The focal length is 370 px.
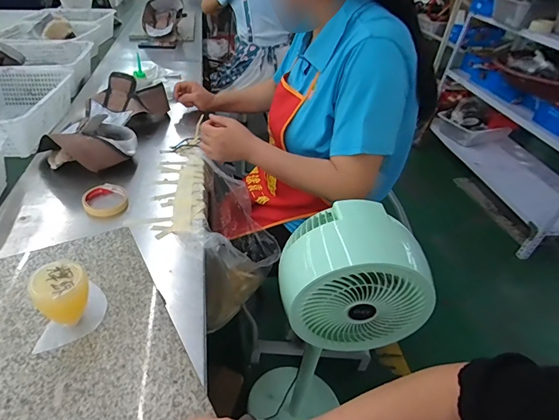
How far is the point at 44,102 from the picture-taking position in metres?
0.94

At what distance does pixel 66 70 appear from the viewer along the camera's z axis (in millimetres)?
1095

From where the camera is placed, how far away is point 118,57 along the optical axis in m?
1.69

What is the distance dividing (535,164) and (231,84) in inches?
73.91

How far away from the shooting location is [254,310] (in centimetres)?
151.1

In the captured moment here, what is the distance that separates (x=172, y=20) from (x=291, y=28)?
1.02 meters

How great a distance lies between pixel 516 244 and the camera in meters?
2.15

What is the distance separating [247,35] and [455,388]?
1874 millimetres

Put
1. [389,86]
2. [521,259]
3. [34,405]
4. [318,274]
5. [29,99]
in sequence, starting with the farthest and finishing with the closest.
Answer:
1. [521,259]
2. [29,99]
3. [389,86]
4. [318,274]
5. [34,405]

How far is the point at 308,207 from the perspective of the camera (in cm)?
93.4

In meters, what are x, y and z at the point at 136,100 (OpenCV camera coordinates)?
(-0.389, -0.296, 0.977)

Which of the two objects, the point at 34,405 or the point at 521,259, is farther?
the point at 521,259

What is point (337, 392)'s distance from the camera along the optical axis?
4.339ft

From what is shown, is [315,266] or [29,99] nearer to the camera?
[315,266]

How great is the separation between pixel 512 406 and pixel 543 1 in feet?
7.16

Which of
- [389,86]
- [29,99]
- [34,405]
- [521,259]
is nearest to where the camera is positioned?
[34,405]

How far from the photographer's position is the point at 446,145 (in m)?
2.73

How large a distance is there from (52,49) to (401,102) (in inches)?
51.65

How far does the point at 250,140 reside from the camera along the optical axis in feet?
2.62

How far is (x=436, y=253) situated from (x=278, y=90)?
3.208ft

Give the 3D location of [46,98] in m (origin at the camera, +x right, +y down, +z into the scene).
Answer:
(-0.635, -0.304, 0.956)

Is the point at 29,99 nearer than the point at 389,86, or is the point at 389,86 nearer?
the point at 389,86

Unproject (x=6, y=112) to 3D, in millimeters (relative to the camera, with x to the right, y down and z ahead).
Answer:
(-878, -314, 1109)
